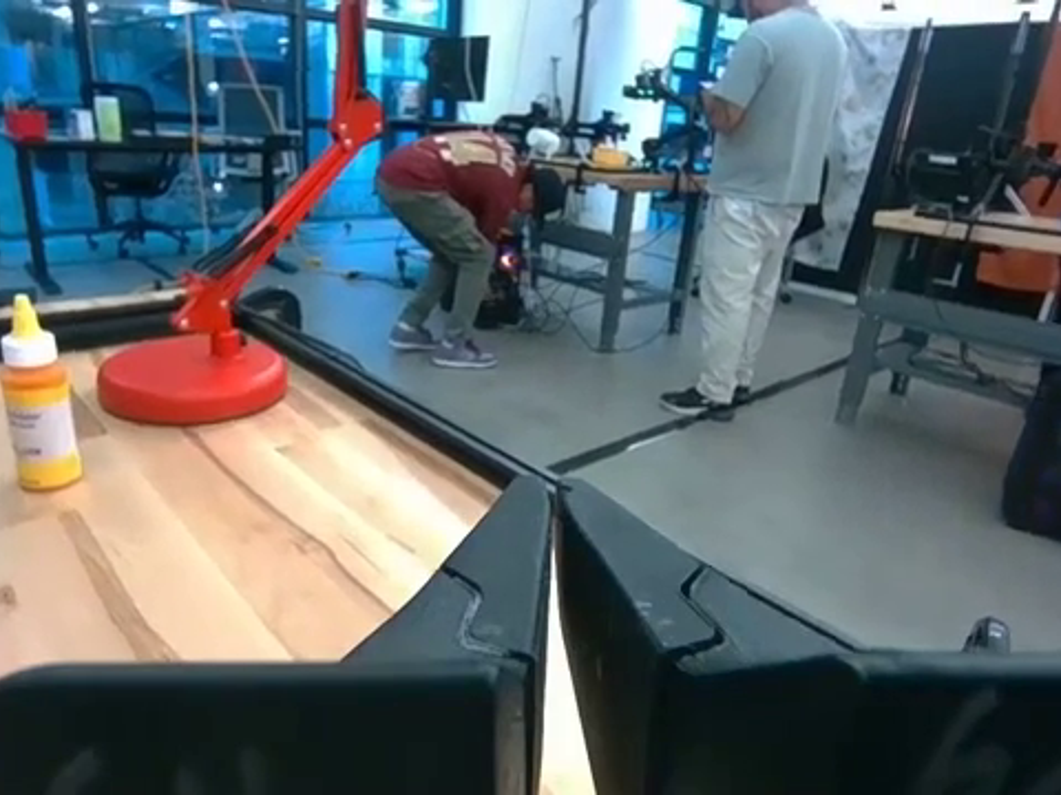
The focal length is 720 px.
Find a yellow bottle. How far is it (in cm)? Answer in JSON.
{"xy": [36, 383], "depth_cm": 42.4}
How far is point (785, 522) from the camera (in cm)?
190.9
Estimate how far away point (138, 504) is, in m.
0.44
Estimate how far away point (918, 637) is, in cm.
151.4
